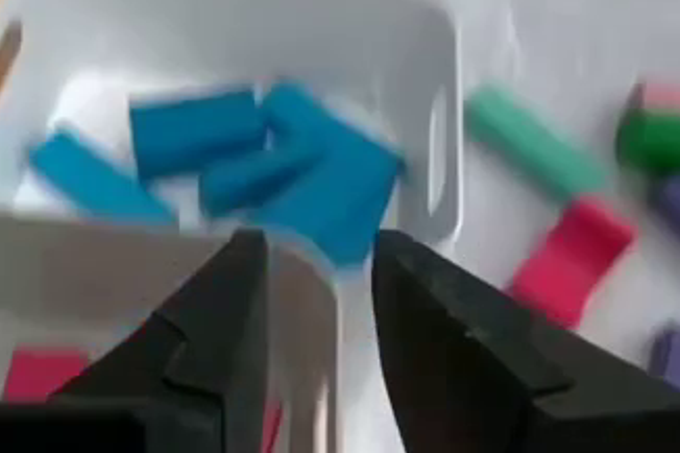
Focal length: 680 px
Q: A stop to keep the green block near (670, 142) from being shoved away by the gripper should go on which side of the green block near (670, 142), right or left, in the camera's view?
A: right
Q: If a printed copy of the photo were rotated by 180 degrees twice, where would the blue block near (192, 130) be, right or left?
A: left
Q: To widen the gap between the green block near (670, 142) and the blue block near (192, 130), which way in the picture should the green block near (670, 142) be slid, right or left?
A: right
